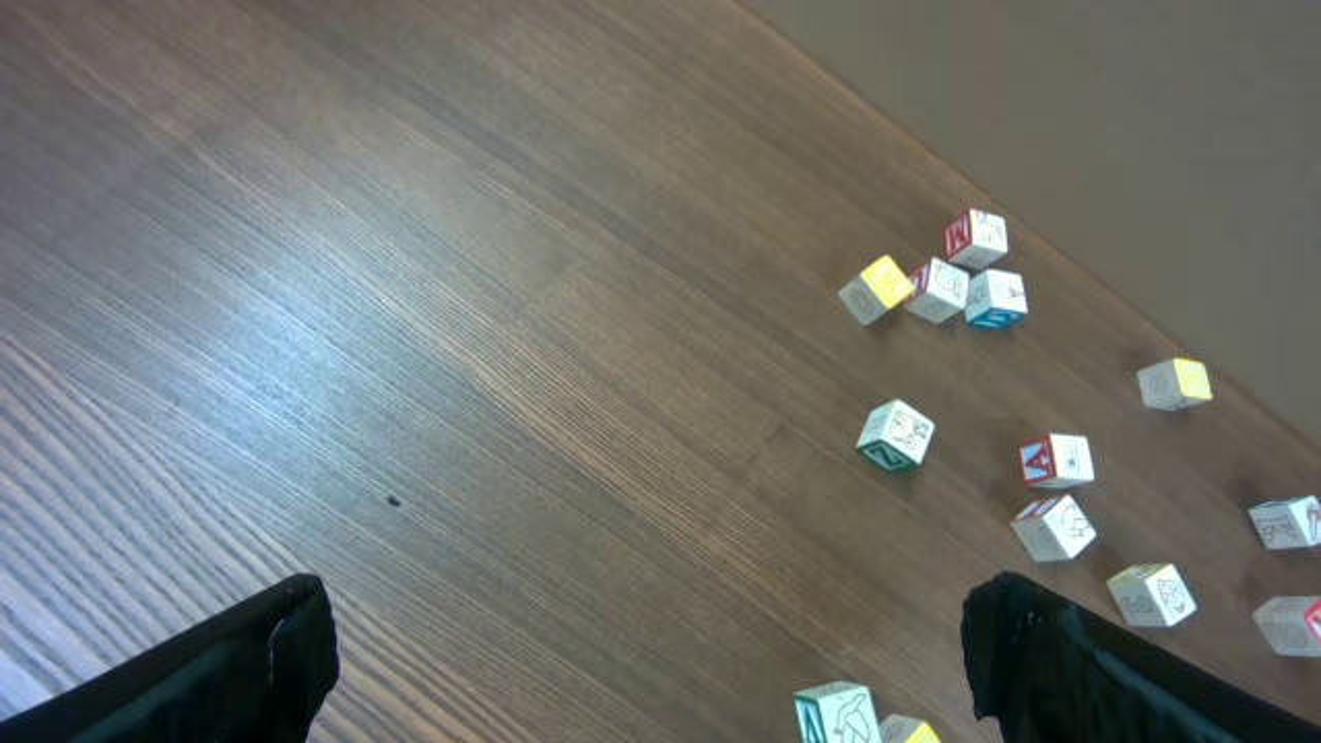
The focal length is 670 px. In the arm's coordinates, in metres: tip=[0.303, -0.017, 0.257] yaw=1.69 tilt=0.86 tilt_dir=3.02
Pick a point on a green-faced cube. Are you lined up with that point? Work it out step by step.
Green-faced cube: pixel (900, 430)
Spot straight below the gripper: (510, 627)
Gap right in the image ≈ 0.220 m
Gap up in the image ≈ 0.115 m
Image right, in the arm's axes = (cos(yaw), sin(yaw)) = (cos(1.69), sin(1.69)) = (-0.119, 0.993)
Image up, in the arm's axes = (-sin(yaw), cos(yaw)) = (-0.993, -0.119)
Move = gap right · image right + gap up · image up = 0.220 · (-0.119, 0.993) + 0.115 · (-0.993, -0.119) = (-0.140, 0.205) m
Goal = tip + move = (0.303, -0.017) + (-0.140, 0.205) = (0.163, 0.188) m
Distance to move = √((-0.140)² + 0.205²) = 0.248 m
Lined up (within 0.02 m)? 0.248 ≥ 0.02, so no
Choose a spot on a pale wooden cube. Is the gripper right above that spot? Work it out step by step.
Pale wooden cube: pixel (1053, 527)
Spot straight below the gripper: (510, 627)
Gap right in the image ≈ 0.324 m
Gap up in the image ≈ 0.061 m
Image right, in the arm's axes = (cos(yaw), sin(yaw)) = (cos(1.69), sin(1.69)) = (-0.119, 0.993)
Image up, in the arm's axes = (-sin(yaw), cos(yaw)) = (-0.993, -0.119)
Move = gap right · image right + gap up · image up = 0.324 · (-0.119, 0.993) + 0.061 · (-0.993, -0.119) = (-0.099, 0.314) m
Goal = tip + move = (0.303, -0.017) + (-0.099, 0.314) = (0.204, 0.297) m
Distance to move = √((-0.099)² + 0.314²) = 0.329 m
Lined up (within 0.02 m)? 0.329 ≥ 0.02, so no
